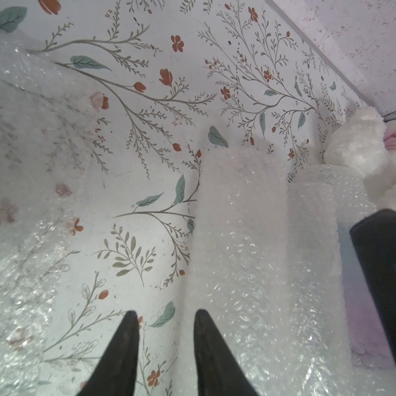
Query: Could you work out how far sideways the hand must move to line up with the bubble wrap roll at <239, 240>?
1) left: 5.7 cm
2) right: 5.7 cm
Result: 2)
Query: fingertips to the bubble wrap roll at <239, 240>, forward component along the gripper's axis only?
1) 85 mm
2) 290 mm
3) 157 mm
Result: 1)
